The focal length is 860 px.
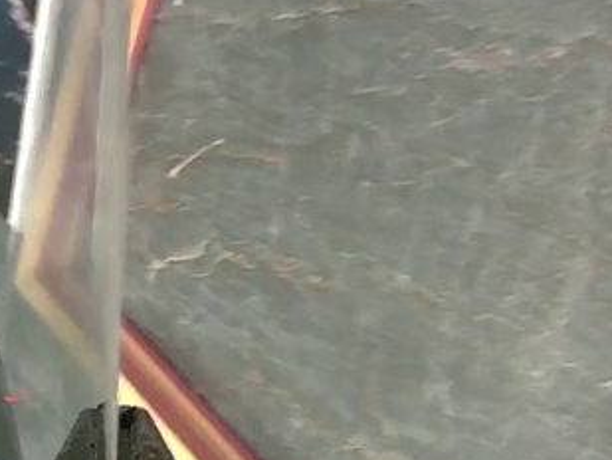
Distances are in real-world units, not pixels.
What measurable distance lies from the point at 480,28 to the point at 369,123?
0.04m

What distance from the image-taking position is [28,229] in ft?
1.33

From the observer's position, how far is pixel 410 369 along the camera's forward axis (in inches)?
11.11

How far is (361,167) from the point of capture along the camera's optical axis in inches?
11.30

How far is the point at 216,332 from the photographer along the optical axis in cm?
33.7

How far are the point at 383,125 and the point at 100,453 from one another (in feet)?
0.61

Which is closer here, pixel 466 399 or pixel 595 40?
pixel 595 40

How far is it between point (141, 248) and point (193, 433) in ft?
0.27

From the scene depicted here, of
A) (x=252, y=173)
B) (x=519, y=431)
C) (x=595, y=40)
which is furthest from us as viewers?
(x=252, y=173)

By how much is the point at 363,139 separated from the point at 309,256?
4.4cm

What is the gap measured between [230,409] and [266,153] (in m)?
0.10

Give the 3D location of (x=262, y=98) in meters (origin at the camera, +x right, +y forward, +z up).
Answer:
(-0.016, 0.311, 0.046)

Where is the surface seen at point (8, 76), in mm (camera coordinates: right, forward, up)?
(-144, 409, 76)

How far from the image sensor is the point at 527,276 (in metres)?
0.26

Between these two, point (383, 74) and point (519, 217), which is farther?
point (383, 74)

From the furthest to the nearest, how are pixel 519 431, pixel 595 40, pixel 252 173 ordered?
pixel 252 173
pixel 519 431
pixel 595 40

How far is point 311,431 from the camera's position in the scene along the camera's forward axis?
31.1cm

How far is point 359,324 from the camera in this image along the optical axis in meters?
0.29

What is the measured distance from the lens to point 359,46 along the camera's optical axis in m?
0.28

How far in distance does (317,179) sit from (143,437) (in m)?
0.18

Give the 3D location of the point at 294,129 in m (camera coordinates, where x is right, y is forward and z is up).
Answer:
(-0.005, 0.304, 0.034)

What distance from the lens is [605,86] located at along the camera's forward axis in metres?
0.24

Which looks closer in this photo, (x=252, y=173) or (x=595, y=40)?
(x=595, y=40)
